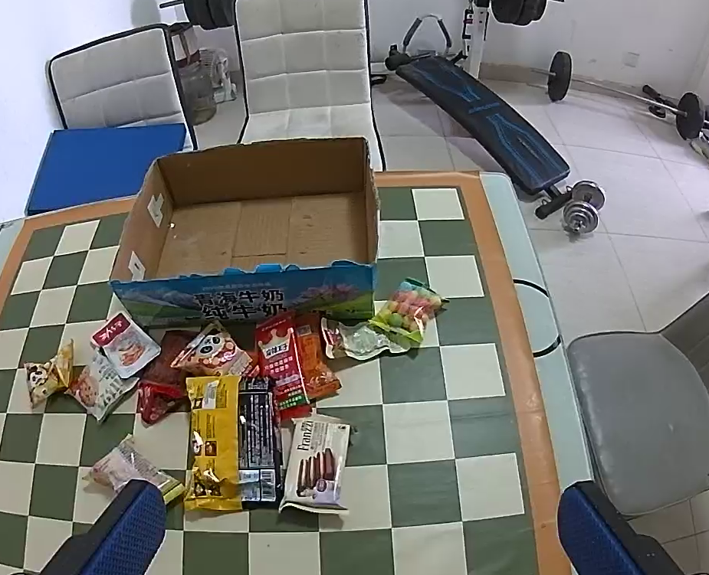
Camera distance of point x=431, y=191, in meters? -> Looks like 0.734 m.
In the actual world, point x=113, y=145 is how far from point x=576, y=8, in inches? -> I get 84.5 in.
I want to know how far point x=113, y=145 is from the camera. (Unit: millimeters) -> That's 1137 mm.
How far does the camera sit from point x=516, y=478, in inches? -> That's 18.5 in.
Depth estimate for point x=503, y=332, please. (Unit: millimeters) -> Maybe 579 mm.
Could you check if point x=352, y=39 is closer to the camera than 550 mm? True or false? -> false
